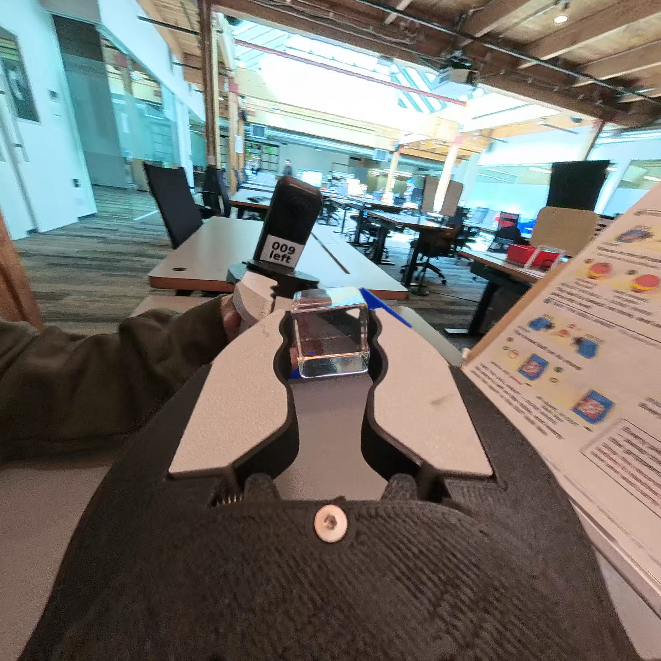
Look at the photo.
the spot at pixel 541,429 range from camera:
11.1 inches.
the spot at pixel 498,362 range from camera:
13.7 inches.
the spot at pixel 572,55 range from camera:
175.7 inches.
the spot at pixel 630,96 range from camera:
195.4 inches.
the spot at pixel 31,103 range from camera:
129.6 inches.
